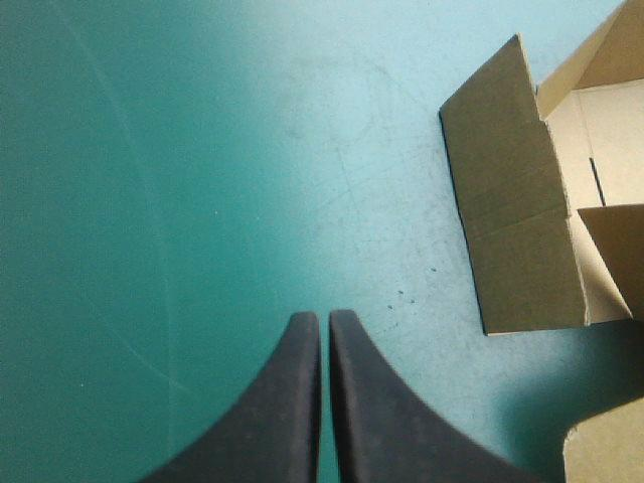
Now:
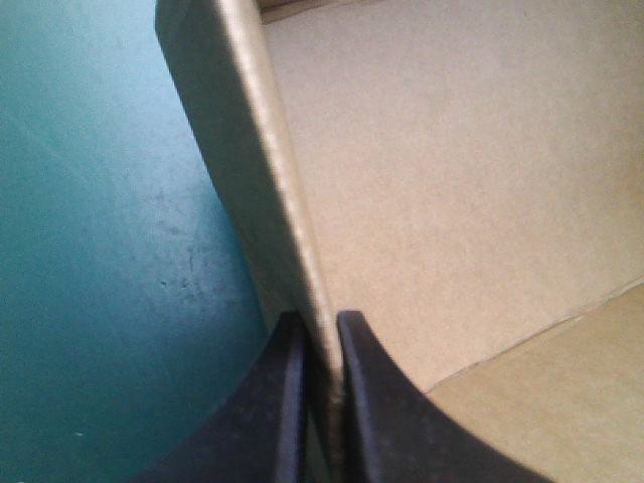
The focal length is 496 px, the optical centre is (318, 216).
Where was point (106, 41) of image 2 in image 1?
[462, 28]
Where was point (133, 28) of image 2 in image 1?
[480, 19]
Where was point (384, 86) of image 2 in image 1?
out of view
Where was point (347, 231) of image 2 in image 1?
out of view
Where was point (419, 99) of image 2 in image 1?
out of view
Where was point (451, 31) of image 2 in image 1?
out of view
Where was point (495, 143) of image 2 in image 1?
out of view
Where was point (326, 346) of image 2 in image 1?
moved
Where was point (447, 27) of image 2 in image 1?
out of view
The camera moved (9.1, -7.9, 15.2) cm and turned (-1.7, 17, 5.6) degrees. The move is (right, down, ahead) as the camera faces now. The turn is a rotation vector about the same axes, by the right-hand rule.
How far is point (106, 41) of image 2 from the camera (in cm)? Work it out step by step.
In image 1: (462, 28)
Lens distortion: small
With the camera's turn undone = (462, 28) rotated by (1.7, -17, -5.6) degrees = (293, 12)
Parallax in x = 293 - 106 = 187 px
Pixels from centre = 293 - 318 = -25 px
Depth = (focal length * move right - pixels from centre * move ahead) / parallax = (496 * 9.1 - (-25) * 15.2) / 187 = (4513.6 - (-380)) / 187 = 4893.6 / 187 = 26.2 cm
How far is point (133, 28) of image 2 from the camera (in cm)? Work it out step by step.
In image 1: (480, 19)
Lens distortion: small
With the camera's turn undone = (480, 19) rotated by (1.7, -17, -5.6) degrees = (309, 4)
Parallax in x = 309 - 133 = 176 px
Pixels from centre = 309 - 318 = -9 px
Depth = (focal length * move right - pixels from centre * move ahead) / parallax = (496 * 9.1 - (-9) * 15.2) / 176 = (4513.6 - (-136.8)) / 176 = 4650.4 / 176 = 26.4 cm
